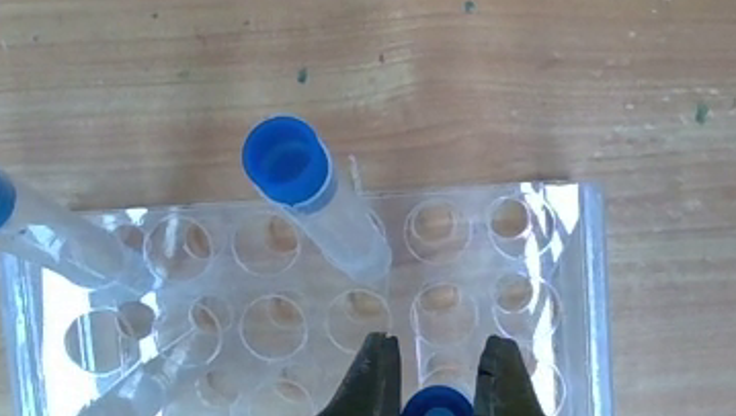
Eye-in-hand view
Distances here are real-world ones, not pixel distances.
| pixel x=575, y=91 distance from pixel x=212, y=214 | 3.8 inches |
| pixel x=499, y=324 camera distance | 8.8 inches |
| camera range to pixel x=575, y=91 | 8.9 inches |
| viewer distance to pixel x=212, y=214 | 9.0 inches |
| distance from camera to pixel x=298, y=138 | 5.7 inches |
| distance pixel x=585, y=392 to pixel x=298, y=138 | 4.7 inches |
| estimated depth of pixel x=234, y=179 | 9.1 inches |
